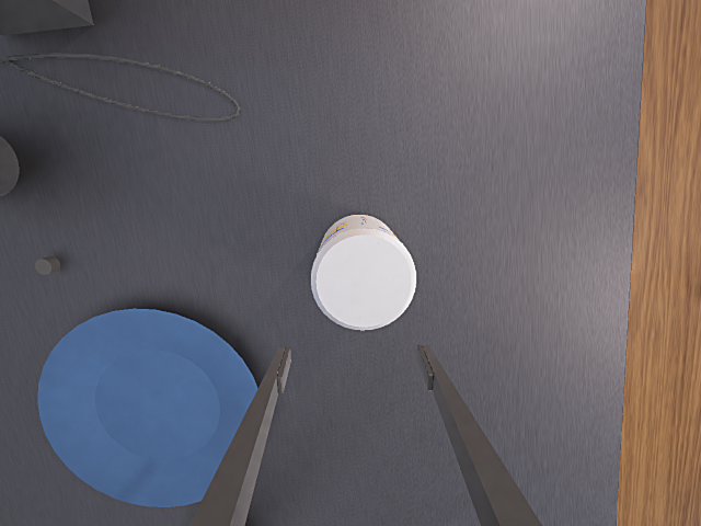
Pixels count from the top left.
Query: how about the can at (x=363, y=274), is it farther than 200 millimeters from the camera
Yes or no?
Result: Yes.
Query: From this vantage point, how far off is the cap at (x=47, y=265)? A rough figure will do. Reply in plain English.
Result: The cap at (x=47, y=265) sits 355 millimeters from the camera.
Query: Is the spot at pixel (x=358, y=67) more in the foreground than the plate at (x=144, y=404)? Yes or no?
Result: Yes.
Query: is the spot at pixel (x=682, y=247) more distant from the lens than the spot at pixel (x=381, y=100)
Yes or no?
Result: Yes.
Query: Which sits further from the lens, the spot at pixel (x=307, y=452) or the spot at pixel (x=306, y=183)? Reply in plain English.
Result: As for the spot at pixel (x=306, y=183) and the spot at pixel (x=307, y=452), the farther away is the spot at pixel (x=307, y=452).
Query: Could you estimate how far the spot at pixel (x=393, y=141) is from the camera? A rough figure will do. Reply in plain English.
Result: The spot at pixel (x=393, y=141) is at a depth of 346 millimeters.
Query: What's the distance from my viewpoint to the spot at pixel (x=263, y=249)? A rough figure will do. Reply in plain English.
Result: The distance from the camera to the spot at pixel (x=263, y=249) comes out to 366 millimeters.
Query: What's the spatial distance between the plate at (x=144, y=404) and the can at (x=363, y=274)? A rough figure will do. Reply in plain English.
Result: The estimated distance from the can at (x=363, y=274) to the plate at (x=144, y=404) is 300 millimeters.
